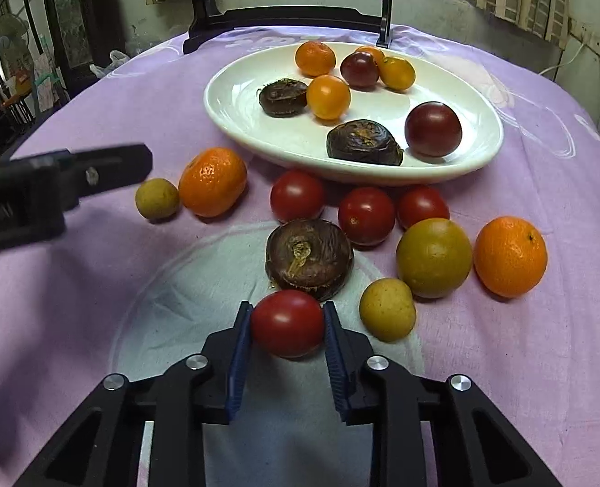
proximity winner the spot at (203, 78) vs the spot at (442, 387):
The spot at (442, 387)
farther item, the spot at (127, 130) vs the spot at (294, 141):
The spot at (127, 130)
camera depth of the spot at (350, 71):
0.23 metres
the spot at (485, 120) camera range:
0.19 metres
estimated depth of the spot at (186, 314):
0.13 metres
